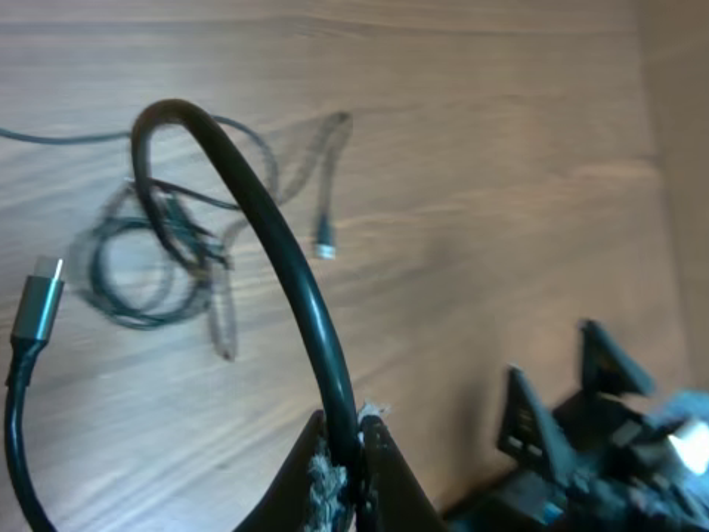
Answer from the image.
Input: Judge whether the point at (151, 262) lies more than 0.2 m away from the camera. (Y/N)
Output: Y
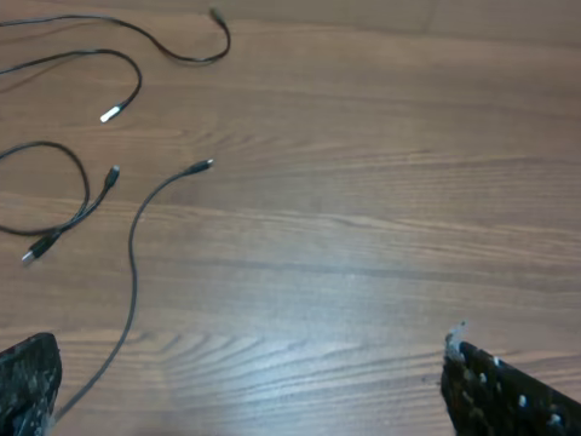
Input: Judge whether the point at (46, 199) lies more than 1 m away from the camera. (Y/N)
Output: N
